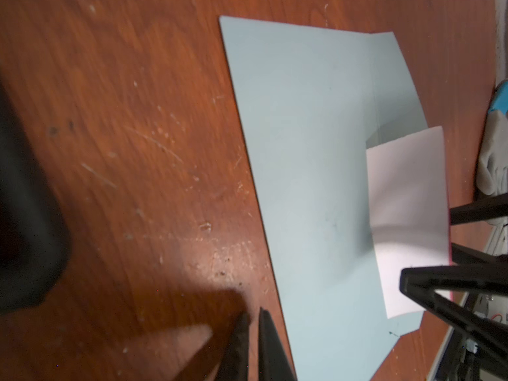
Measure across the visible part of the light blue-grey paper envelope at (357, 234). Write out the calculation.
True span ≈ 22.7 cm
Opposite edges: (312, 27), (385, 357)
Span in pixels = sqrt((385 - 312)^2 + (357 - 27)^2) = 338 px
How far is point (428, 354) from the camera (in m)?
0.24
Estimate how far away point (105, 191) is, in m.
0.07
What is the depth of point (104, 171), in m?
0.07
